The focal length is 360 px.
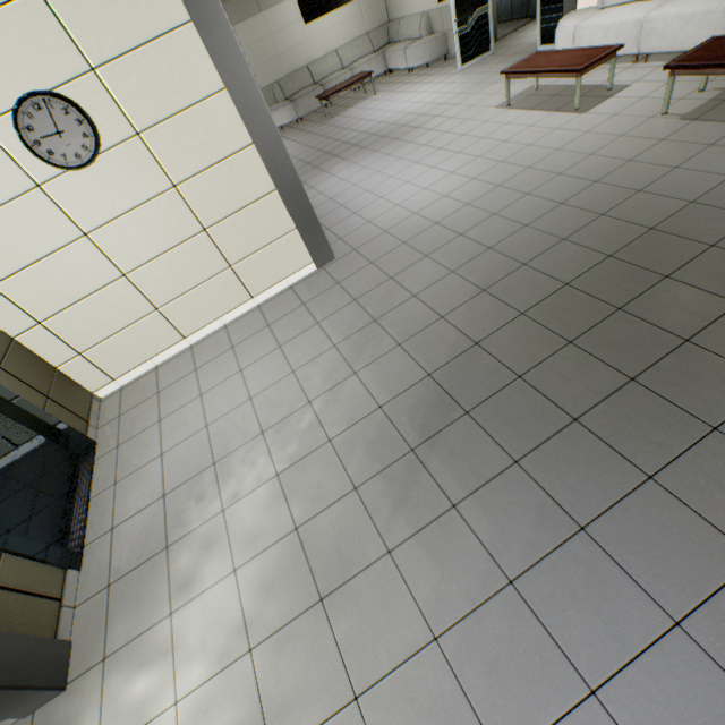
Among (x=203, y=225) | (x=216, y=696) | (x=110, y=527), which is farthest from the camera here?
(x=203, y=225)

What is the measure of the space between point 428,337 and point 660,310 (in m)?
1.77

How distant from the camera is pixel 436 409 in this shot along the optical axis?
284 centimetres

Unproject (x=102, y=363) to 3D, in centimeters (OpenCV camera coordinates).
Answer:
(-315, 1, 439)

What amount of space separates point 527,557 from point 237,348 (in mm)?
3565

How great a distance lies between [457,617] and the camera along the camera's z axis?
1.95 m

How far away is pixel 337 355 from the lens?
365 cm

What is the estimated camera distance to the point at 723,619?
1626 mm

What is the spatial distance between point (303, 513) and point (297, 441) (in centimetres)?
64

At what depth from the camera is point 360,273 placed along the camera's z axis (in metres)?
4.50

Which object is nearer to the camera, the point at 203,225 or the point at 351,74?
the point at 203,225

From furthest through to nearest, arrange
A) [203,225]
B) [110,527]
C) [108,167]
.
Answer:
[203,225] > [108,167] > [110,527]

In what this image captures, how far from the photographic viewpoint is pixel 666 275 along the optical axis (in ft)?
9.67

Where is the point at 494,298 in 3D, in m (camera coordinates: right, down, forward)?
(1.25, -0.61, 3.43)

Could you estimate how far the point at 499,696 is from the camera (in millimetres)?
1702

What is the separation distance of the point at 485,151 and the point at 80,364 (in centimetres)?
631

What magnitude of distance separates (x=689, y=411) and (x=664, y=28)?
6451 millimetres

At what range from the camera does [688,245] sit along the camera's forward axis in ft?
10.1

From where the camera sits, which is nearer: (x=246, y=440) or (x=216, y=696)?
(x=216, y=696)

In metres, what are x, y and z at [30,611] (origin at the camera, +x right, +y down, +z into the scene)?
(-2.28, 1.70, 2.48)

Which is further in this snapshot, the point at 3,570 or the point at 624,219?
the point at 624,219

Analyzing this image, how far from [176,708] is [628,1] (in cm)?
1036

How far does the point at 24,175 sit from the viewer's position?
10.5 ft
